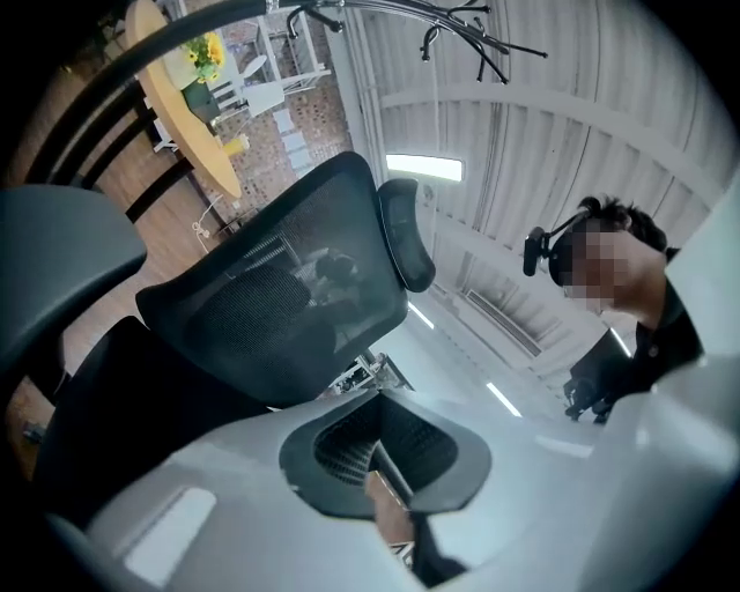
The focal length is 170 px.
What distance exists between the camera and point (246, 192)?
5.750 ft

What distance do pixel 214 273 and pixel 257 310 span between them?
0.326ft

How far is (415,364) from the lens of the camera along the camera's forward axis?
380.8 cm

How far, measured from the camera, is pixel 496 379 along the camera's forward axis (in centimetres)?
283.7

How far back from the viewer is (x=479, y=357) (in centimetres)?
303.8

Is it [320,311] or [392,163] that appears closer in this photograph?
[320,311]

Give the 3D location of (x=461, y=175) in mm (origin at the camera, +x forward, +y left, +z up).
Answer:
(1231, -764, 1065)

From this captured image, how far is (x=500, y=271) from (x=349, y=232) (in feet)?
6.891

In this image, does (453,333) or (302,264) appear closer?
(302,264)

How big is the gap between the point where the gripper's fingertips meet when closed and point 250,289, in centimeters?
27.9

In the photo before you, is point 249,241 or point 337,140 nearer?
point 249,241

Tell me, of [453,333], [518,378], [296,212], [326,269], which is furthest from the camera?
[453,333]

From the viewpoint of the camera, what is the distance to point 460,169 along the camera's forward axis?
1.196 m

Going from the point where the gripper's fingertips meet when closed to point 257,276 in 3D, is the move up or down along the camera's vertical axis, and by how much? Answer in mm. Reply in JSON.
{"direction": "up", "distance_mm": 90}

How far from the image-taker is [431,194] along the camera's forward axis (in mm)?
1755

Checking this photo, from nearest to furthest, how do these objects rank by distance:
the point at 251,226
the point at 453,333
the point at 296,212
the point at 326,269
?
the point at 251,226
the point at 296,212
the point at 326,269
the point at 453,333

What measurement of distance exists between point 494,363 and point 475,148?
10.627 ft

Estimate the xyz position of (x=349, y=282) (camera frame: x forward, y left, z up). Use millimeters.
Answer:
(412, 57, 36)

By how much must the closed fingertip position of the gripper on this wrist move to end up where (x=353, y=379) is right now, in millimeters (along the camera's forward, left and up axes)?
(2989, 391, -1496)

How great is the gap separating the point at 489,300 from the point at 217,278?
2963 millimetres

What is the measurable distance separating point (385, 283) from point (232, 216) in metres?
2.505

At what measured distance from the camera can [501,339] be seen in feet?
6.968

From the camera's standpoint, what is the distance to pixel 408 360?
12.799 feet

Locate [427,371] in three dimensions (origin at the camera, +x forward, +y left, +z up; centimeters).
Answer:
(367.4, -121.1, -167.1)

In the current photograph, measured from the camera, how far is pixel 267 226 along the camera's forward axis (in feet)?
0.836

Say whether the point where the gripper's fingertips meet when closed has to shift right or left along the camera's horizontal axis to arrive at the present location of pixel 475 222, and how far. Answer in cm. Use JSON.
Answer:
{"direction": "right", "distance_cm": 129.1}

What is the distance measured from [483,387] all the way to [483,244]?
295.5 cm
